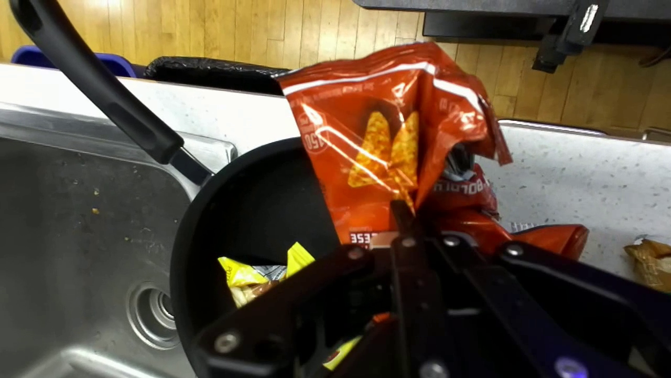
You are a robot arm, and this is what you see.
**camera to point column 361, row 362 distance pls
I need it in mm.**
83 millimeters

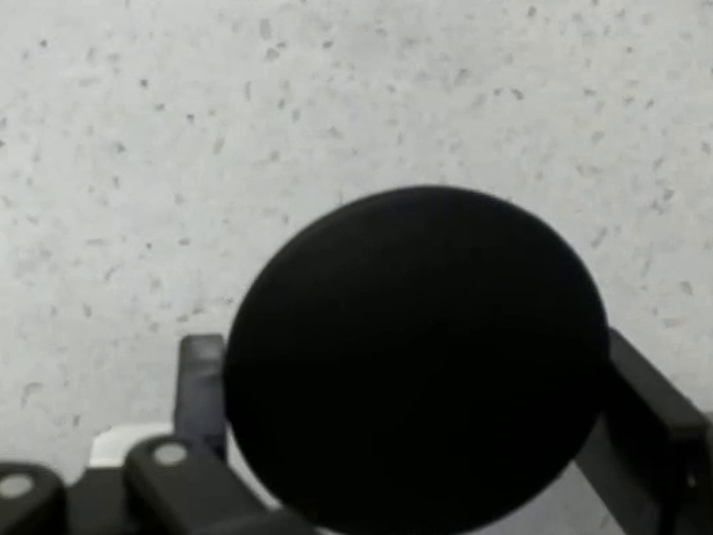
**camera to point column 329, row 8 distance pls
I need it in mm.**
219 millimeters

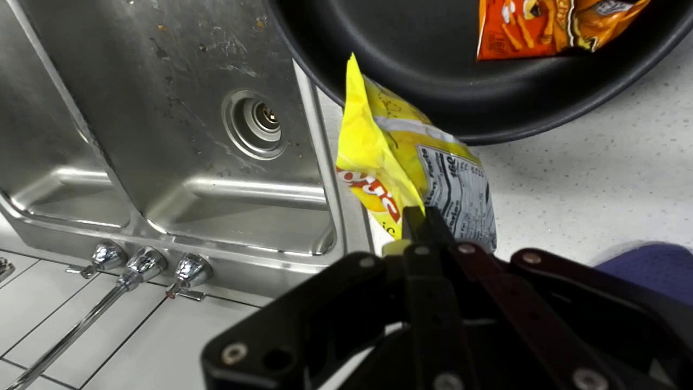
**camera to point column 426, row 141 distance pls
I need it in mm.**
180 millimeters

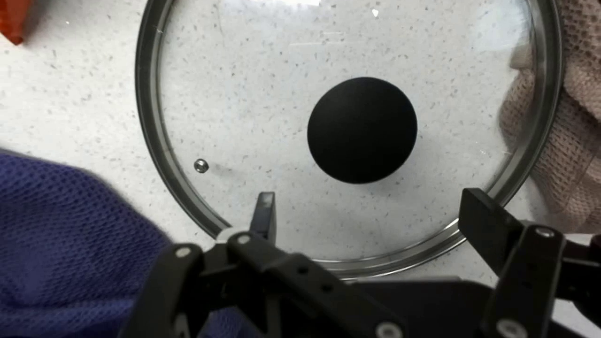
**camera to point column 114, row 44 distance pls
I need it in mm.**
222 millimeters

